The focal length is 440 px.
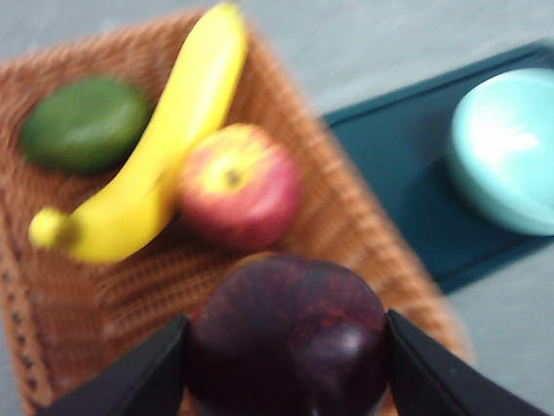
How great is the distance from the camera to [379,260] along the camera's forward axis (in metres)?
0.24

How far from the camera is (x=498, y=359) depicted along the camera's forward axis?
0.914 feet

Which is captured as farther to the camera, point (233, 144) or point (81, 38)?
point (81, 38)

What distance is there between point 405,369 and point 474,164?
222mm

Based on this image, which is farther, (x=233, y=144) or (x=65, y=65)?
(x=65, y=65)

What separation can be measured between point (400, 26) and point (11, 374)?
1.348 ft

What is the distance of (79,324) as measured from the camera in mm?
246

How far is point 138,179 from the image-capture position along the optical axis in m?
0.27

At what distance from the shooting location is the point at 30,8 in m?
0.41

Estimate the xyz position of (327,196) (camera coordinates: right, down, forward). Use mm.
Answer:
(31, -7, 269)

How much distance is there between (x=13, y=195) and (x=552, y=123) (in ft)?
1.21

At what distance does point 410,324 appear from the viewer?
110 millimetres

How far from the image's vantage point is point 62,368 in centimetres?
21.6

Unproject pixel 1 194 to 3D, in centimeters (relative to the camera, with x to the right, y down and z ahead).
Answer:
(-15.3, -0.7, 25.2)

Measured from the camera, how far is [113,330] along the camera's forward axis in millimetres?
266

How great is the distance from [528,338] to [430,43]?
0.27 meters

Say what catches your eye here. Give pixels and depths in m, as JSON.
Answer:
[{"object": "plum", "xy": [290, 352], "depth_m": 0.102}]

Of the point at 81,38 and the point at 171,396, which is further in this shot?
the point at 81,38
